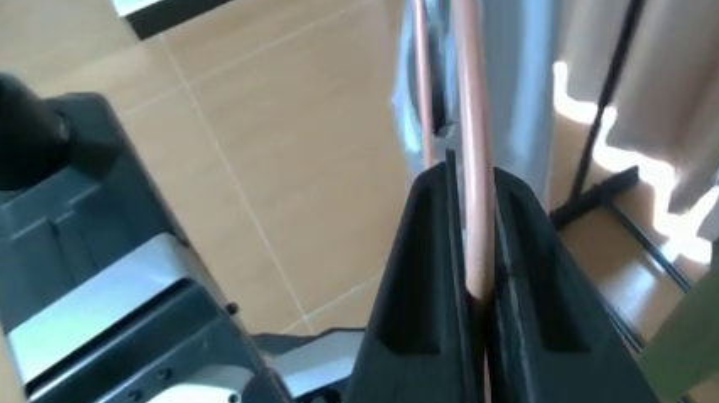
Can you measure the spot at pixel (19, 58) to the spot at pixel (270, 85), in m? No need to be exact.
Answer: 0.8 m
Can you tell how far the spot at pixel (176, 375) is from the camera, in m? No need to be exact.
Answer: 0.4 m
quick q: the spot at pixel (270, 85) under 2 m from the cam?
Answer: yes
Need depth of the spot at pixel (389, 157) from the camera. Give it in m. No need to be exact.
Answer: 1.3 m
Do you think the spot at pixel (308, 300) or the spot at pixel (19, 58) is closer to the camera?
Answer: the spot at pixel (308, 300)
